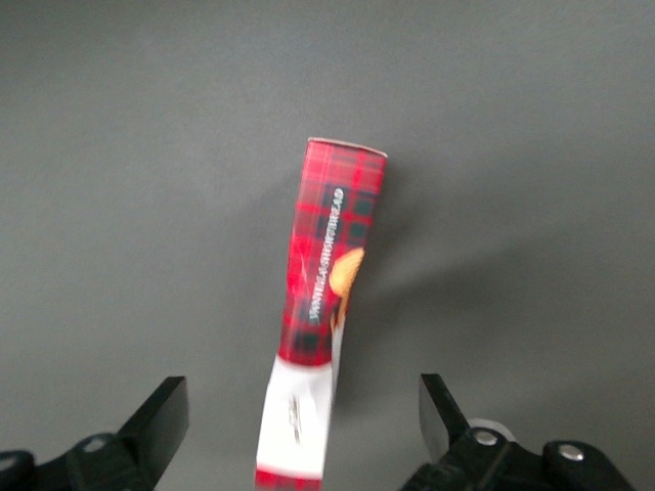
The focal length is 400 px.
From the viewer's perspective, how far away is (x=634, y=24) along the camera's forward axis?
0.884 ft

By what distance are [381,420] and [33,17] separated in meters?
0.406

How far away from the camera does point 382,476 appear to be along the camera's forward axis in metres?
0.347

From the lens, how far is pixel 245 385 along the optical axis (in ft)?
1.100

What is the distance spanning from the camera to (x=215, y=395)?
1.110 ft

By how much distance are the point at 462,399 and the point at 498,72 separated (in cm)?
25.6

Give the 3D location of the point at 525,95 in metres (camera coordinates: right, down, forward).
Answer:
(0.139, -0.111, 0.281)

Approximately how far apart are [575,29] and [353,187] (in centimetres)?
20.8

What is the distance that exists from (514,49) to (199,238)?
0.881ft

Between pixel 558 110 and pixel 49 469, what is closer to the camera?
pixel 49 469

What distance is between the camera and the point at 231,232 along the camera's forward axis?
1.015 ft

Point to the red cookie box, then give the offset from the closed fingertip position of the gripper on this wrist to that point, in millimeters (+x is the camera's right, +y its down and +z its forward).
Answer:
(333, 257), offset (14, -49, 47)

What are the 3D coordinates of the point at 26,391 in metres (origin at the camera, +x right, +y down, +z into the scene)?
(-0.265, 0.122, 0.344)

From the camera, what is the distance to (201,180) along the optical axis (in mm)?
302

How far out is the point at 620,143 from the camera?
11.22 inches

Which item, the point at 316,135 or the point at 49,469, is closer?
the point at 49,469

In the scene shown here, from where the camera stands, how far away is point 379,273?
1.022ft

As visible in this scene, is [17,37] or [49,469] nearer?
[49,469]
